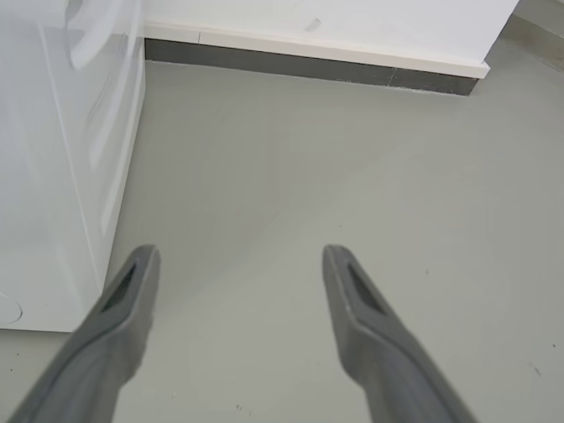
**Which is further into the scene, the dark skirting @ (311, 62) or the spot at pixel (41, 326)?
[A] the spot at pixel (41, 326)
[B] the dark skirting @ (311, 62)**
B

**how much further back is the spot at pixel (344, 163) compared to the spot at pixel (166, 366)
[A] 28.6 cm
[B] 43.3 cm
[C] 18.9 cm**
A

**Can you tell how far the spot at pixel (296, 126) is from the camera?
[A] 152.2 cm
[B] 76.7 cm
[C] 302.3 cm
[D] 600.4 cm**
B

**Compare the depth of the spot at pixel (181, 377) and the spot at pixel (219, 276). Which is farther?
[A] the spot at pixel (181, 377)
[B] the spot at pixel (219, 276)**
B

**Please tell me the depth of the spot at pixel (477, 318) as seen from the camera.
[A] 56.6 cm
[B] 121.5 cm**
A

